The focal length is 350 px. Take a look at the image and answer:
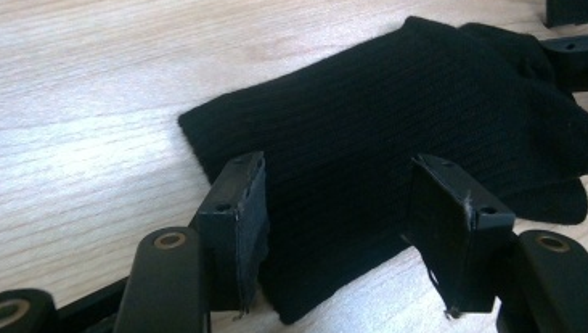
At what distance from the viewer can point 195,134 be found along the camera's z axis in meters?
0.108

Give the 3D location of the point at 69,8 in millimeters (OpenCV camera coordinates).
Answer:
(-74, -52, 118)

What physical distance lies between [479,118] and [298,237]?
75 millimetres

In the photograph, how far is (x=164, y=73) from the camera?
12.0 cm

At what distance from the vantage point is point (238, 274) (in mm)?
72

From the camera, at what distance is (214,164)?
101 millimetres

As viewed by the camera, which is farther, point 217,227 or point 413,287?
point 413,287

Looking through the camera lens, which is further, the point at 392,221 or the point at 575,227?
the point at 575,227

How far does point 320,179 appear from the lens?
10.1 centimetres

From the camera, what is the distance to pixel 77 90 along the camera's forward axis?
0.371ft

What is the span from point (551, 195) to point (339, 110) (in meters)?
0.088

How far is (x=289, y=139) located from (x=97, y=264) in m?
0.067

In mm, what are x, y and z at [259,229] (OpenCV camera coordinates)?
(-9, 16, 88)

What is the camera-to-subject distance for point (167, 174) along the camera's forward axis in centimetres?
11.3

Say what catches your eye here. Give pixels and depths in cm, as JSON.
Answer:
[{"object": "sock", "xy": [415, 137], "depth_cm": 11.3}]

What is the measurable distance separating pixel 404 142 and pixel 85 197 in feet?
0.327

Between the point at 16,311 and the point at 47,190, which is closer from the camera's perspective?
the point at 16,311

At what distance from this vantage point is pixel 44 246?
4.00 inches
